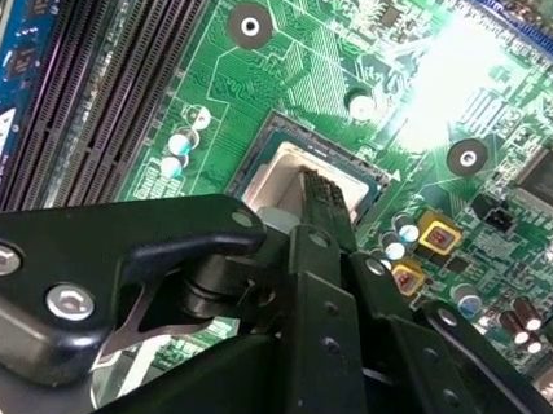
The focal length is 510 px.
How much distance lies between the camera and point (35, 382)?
68 mm

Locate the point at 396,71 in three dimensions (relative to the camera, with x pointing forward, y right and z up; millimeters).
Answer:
(146, 34, 38)

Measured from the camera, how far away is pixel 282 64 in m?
0.14

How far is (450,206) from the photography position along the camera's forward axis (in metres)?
0.16

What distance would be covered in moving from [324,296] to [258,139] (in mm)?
69

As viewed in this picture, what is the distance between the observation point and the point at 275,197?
158mm

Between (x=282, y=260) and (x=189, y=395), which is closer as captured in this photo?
(x=189, y=395)

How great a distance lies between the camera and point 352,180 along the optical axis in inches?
6.08

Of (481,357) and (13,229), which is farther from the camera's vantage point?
(481,357)

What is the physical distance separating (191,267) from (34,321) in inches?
1.75

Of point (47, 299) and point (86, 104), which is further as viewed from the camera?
point (86, 104)

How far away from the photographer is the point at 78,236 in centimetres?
8.3

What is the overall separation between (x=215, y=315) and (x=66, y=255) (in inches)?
1.62

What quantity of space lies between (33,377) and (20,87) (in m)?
0.09

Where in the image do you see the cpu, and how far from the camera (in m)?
(280,176), 0.154 m

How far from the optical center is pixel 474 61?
0.475 ft

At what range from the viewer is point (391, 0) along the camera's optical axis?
0.14 m

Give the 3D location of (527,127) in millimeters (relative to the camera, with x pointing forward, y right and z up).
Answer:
(153, 75, 24)
